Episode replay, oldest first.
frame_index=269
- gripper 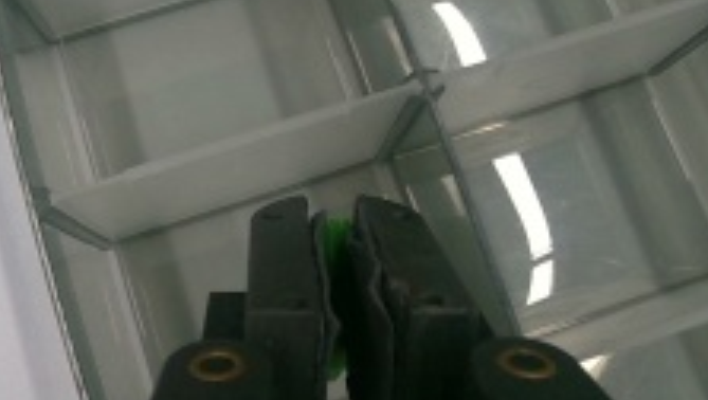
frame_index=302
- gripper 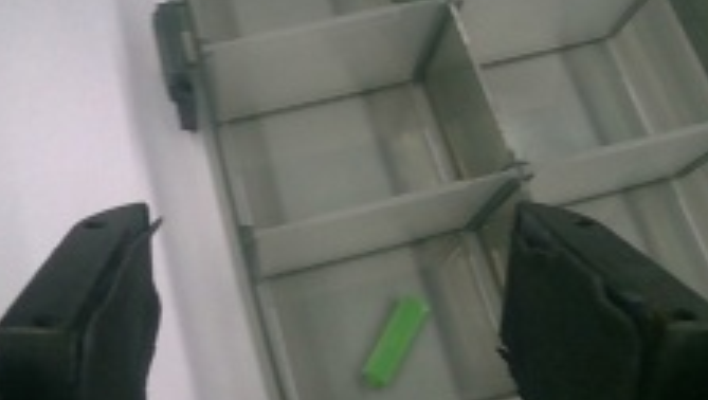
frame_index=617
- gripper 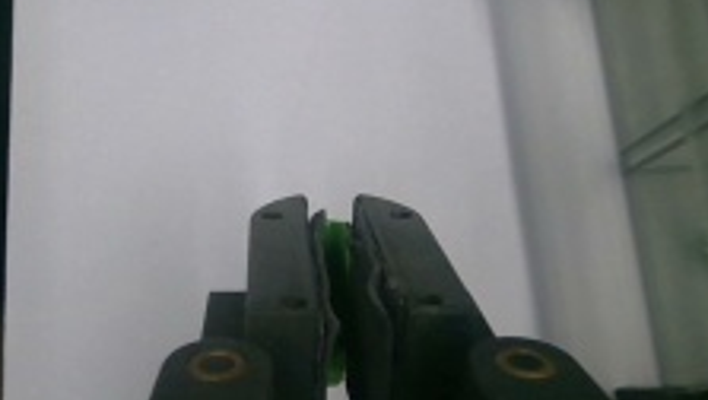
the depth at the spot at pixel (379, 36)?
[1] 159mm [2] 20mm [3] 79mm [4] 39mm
1
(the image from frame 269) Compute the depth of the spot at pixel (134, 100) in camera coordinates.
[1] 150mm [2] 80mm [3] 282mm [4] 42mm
1
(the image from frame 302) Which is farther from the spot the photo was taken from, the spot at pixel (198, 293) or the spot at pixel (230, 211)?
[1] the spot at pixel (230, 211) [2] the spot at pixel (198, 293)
2
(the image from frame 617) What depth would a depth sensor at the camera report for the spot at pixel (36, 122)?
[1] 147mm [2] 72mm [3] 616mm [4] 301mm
1
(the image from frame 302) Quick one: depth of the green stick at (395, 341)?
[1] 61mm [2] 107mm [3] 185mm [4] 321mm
3
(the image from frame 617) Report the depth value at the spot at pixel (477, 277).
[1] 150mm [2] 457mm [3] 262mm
1
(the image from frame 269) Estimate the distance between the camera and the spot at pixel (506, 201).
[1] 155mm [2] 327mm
1
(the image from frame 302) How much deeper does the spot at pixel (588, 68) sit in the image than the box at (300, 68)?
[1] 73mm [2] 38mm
2
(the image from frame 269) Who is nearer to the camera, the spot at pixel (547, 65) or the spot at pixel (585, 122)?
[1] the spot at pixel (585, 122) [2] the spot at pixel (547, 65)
2
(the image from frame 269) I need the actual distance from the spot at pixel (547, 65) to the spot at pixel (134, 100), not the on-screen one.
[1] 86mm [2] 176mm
1
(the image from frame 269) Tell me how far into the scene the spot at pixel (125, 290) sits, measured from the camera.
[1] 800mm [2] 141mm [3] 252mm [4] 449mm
2
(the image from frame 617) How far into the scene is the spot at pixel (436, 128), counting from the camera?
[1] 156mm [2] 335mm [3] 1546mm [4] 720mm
1
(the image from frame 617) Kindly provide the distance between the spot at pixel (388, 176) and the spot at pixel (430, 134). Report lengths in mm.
13mm
